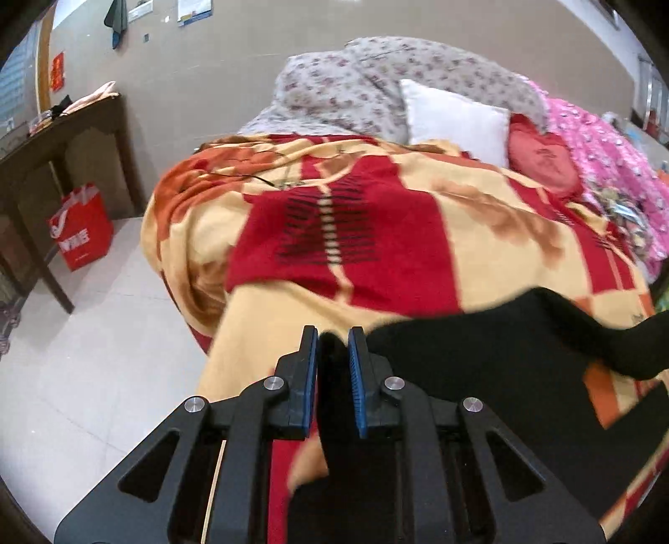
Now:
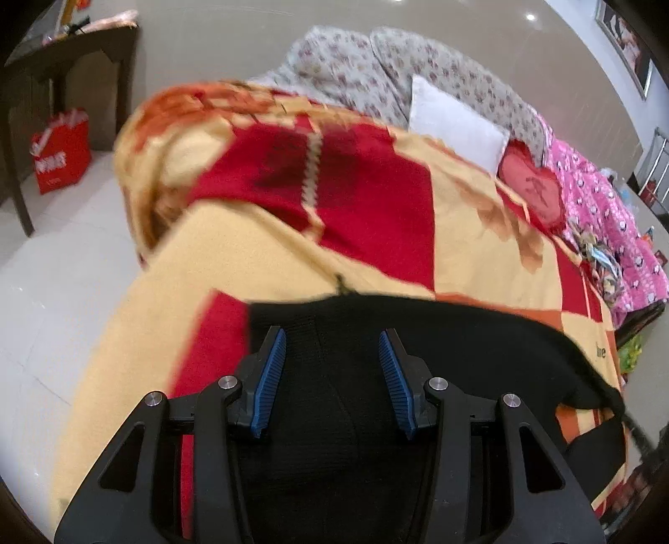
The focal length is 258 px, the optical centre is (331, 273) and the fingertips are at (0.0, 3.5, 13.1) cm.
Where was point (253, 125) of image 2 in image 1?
[264, 191]
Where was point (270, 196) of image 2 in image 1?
[298, 268]
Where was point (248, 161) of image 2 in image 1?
[270, 236]
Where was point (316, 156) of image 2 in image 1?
[330, 215]
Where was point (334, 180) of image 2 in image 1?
[351, 234]
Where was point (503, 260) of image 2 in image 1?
[525, 268]
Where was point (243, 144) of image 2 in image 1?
[261, 220]
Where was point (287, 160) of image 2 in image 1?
[305, 227]
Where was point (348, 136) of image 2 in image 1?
[353, 188]
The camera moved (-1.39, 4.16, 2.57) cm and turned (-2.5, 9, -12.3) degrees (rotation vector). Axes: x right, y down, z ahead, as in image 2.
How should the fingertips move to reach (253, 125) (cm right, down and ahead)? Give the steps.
Match in image 1: (264, 191)
Lens distortion: too large to triangulate
Depth ≈ 22.7 cm
Right of the camera ≈ -8.0 cm
Down from the camera ≈ -15.3 cm
From the fingertips = (right, down, depth) − fingertips = (-8.0, -15.3, 22.7) − (0.0, 3.5, 13.1) = (-8.0, -18.8, 9.6) cm
If I closed now, would that point be between the fingertips? no
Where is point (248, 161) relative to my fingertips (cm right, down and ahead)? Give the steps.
Match in image 1: (270, 236)
Lens distortion: too large to triangulate
Depth ≈ 22.7 cm
Right of the camera ≈ -8.1 cm
Down from the camera ≈ -10.9 cm
From the fingertips = (right, down, depth) − fingertips = (-8.1, -10.9, 22.7) − (0.0, 3.5, 13.1) = (-8.1, -14.4, 9.6) cm
If I closed now, would that point be between the fingertips? no
